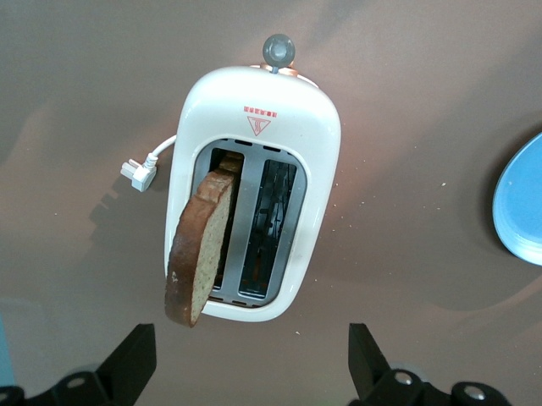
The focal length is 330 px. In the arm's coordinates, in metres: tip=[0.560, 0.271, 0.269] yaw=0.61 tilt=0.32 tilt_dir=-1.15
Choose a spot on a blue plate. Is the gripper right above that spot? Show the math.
Blue plate: at (518, 194)
Spot straight below the gripper: (270, 223)
Error right in the picture ~ 0.304 m
Error up in the picture ~ -0.029 m (as if seen from straight overhead; perspective puts the point's pixel above the landing spot)
Picture right, in the arm's axes = (cos(yaw), sin(yaw)) = (cos(0.61), sin(0.61)) = (0.820, 0.573)
Picture up, in the arm's axes = (-sin(yaw), cos(yaw)) = (-0.573, 0.820)
Move = error right * picture right + error up * picture up = 0.304 * (0.820, 0.573) + (-0.029) * (-0.573, 0.820) = (0.266, 0.150) m
Goal = tip + move = (0.560, 0.271) + (0.266, 0.150) = (0.826, 0.421) m
Distance to move = sqrt(0.266**2 + 0.150**2) = 0.305 m
Lined up (within 0.02 m)? 0.305 >= 0.02, so no
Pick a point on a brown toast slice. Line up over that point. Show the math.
Brown toast slice: at (196, 254)
Spot straight below the gripper: (270, 223)
Error right in the picture ~ -0.040 m
Error up in the picture ~ 0.014 m (as if seen from straight overhead; perspective puts the point's pixel below the landing spot)
Picture right, in the arm's axes = (cos(yaw), sin(yaw)) = (cos(0.61), sin(0.61)) = (0.820, 0.573)
Picture up, in the arm's axes = (-sin(yaw), cos(yaw)) = (-0.573, 0.820)
Move = error right * picture right + error up * picture up = -0.040 * (0.820, 0.573) + 0.014 * (-0.573, 0.820) = (-0.041, -0.011) m
Goal = tip + move = (0.560, 0.271) + (-0.041, -0.011) = (0.519, 0.260) m
Distance to move = sqrt((-0.041)**2 + (-0.011)**2) = 0.042 m
Lined up already (within 0.02 m)? 0.042 >= 0.02, so no
